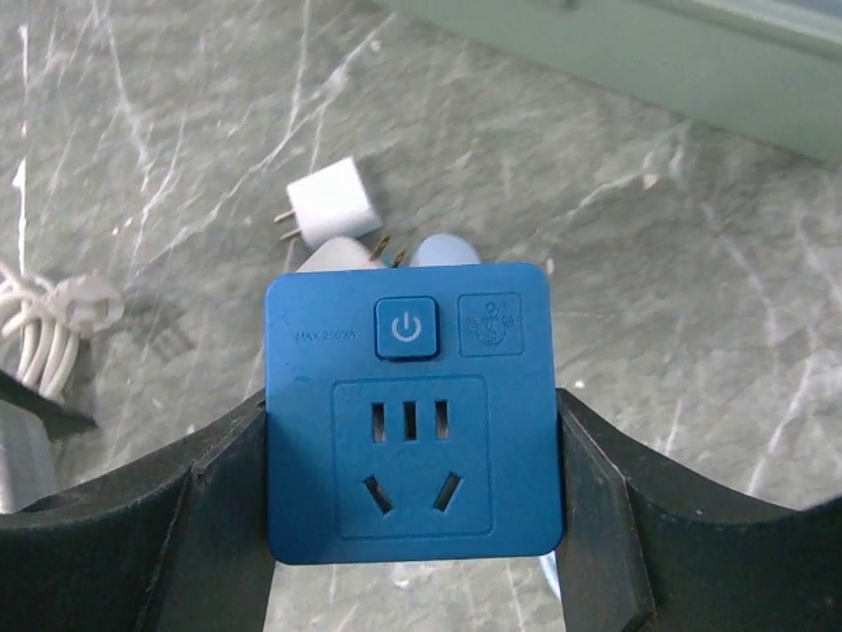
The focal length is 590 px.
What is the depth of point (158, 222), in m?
0.38
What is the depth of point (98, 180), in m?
0.40
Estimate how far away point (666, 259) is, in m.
0.32
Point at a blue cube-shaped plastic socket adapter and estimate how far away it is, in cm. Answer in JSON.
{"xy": [413, 446], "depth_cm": 11.4}
